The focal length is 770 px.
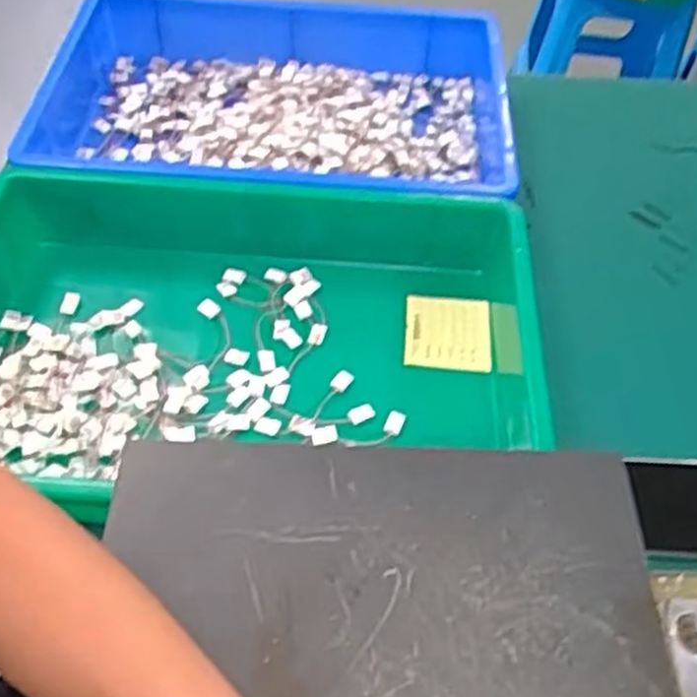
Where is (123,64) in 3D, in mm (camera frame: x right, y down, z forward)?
(-245, -309, 823)

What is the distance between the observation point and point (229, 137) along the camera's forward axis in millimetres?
734

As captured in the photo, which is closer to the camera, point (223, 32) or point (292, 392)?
point (292, 392)

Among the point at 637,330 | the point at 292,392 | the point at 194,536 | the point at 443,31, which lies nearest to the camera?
the point at 194,536

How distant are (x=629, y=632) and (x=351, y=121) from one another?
1.810ft

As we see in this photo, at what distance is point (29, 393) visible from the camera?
578mm

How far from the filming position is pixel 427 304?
0.668 m

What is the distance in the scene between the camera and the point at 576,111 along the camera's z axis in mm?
822

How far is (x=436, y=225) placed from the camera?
65.9 cm

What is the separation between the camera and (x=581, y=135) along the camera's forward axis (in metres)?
0.801

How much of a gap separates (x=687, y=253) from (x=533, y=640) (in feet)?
1.491

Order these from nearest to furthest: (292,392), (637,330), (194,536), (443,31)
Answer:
(194,536), (292,392), (637,330), (443,31)

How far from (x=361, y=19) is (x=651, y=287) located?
40.3 cm

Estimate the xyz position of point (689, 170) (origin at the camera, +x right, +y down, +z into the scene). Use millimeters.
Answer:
(352, -184, 790)

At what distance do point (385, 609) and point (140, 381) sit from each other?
11.09 inches

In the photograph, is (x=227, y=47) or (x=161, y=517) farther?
(x=227, y=47)

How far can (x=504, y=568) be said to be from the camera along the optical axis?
42.3cm

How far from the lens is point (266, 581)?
41.5cm

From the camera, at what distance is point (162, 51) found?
88.0 centimetres

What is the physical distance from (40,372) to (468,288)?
372 mm

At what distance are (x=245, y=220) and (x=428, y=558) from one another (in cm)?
35.0

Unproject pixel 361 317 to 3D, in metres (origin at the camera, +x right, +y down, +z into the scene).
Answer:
(0.011, -0.027, 0.656)

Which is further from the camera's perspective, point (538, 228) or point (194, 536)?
point (538, 228)
